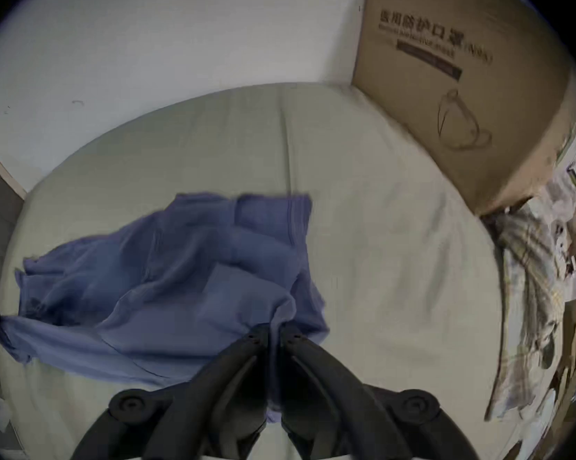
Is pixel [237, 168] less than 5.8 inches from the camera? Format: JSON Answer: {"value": false}
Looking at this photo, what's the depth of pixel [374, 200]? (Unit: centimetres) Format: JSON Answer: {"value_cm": 24.8}
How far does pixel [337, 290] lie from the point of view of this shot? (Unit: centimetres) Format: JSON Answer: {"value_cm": 18.7}
